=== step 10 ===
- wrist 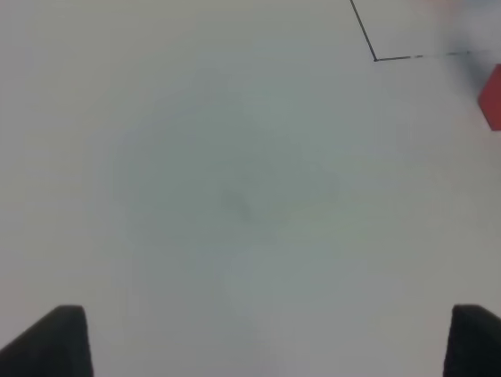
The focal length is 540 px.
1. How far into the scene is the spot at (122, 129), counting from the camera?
Roughly 0.477 metres.
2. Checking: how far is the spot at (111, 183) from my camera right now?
Roughly 0.443 metres.
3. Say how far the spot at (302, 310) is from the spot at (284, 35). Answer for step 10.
Roughly 0.302 metres.
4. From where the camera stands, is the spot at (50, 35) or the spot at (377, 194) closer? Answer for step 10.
The spot at (377, 194).
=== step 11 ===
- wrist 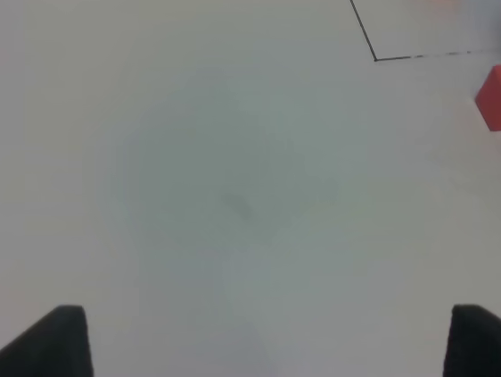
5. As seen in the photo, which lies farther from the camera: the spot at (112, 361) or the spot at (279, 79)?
The spot at (279, 79).
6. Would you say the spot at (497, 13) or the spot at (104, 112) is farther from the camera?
The spot at (497, 13).
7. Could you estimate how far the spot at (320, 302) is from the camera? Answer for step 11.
Roughly 0.379 metres.
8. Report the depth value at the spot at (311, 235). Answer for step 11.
Roughly 0.412 metres.
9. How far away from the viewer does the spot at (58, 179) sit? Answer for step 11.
Roughly 0.445 metres.
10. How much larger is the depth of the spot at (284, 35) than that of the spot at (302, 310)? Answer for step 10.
Roughly 0.182 metres.
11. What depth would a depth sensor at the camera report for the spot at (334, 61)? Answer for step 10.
Roughly 0.533 metres.
